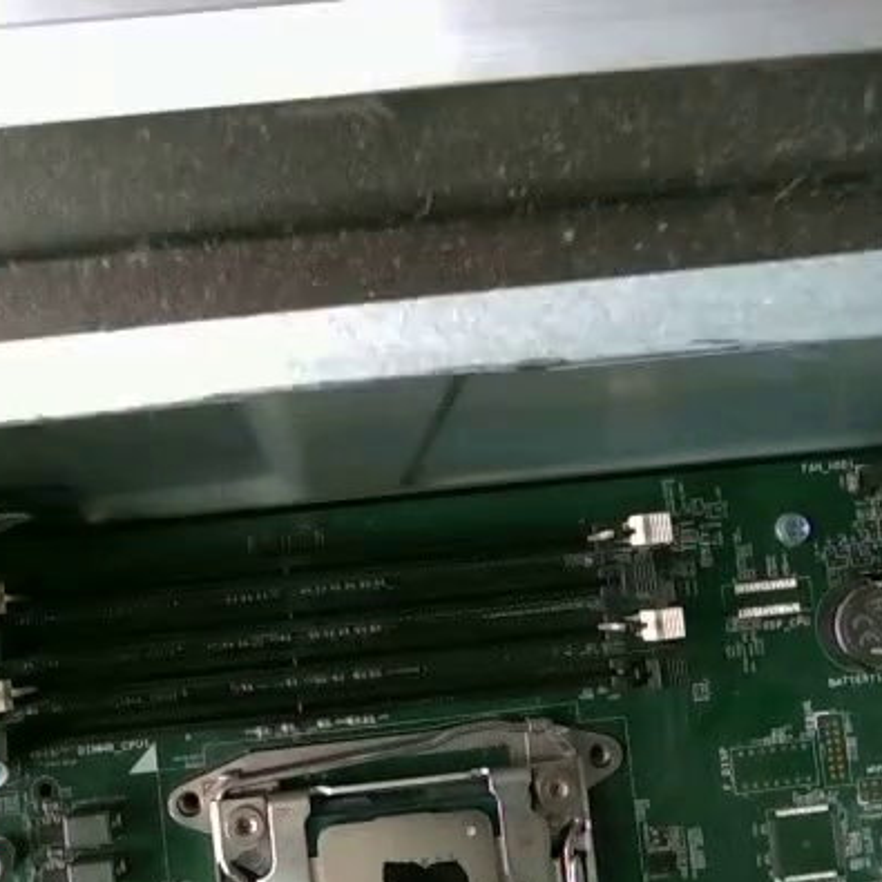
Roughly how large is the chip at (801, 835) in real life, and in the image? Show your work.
Actual size ~ 1.7 cm
Endpoints: (799, 806), (806, 880)
Size in pixels = sqrt((806 - 799)**2 + (880 - 806)**2) = 74 px
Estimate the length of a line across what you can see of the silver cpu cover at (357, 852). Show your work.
Actual size ~ 8.4 cm
Endpoints: (216, 848), (595, 859)
Size in pixels = sqrt((595 - 216)**2 + (859 - 848)**2) = 379 px
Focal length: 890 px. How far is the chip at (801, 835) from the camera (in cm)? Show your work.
Depth = focal length * actual size / size in pixels = 890 * 1.7 / 74 = 20.4 cm
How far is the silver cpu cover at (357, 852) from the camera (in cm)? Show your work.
Depth = focal length * actual size / size in pixels = 890 * 8.4 / 379 = 19.7 cm
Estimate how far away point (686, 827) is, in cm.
20.2
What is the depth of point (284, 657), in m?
0.200
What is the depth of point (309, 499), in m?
0.196
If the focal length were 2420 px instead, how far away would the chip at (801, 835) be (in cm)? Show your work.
Depth = focal length * actual size / size in pixels = 2420 * 1.7 / 74 = 55.6 cm
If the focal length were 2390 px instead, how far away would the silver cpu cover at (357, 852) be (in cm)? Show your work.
Depth = focal length * actual size / size in pixels = 2390 * 8.4 / 379 = 53.0 cm
